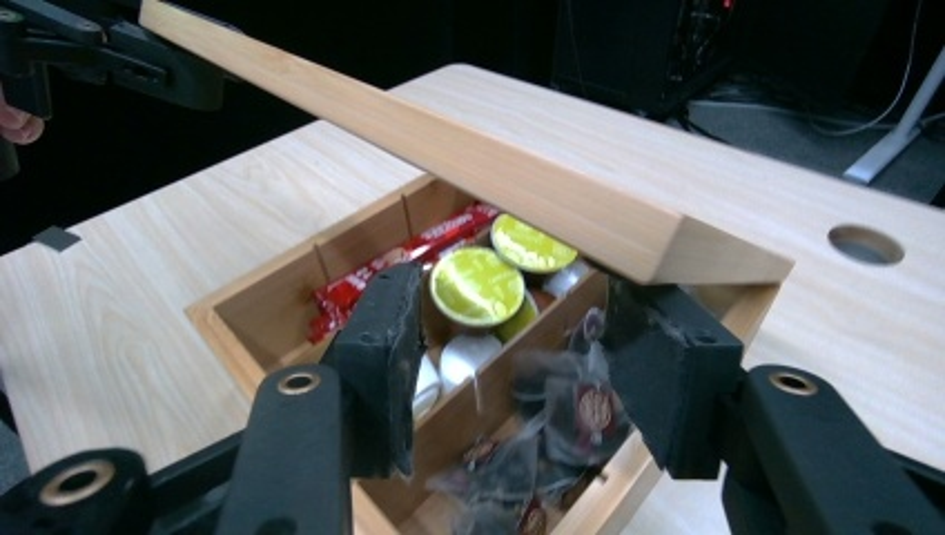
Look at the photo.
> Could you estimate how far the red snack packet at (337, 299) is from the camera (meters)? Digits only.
0.292
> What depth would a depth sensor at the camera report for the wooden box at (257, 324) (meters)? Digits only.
0.293
